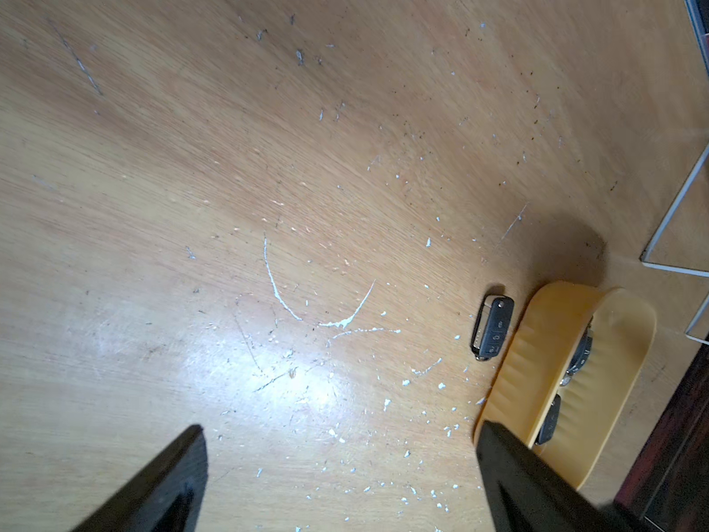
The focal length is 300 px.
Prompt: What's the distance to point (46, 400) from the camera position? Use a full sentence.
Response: The depth of point (46, 400) is 168 mm.

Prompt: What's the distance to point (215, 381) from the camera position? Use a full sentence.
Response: The depth of point (215, 381) is 212 mm.

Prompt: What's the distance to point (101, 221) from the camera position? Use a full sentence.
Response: The depth of point (101, 221) is 161 mm.

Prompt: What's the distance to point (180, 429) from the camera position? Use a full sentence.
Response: The depth of point (180, 429) is 209 mm.

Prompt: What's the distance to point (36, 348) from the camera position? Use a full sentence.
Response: The depth of point (36, 348) is 160 mm.

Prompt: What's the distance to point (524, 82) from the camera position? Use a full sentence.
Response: The depth of point (524, 82) is 277 mm.

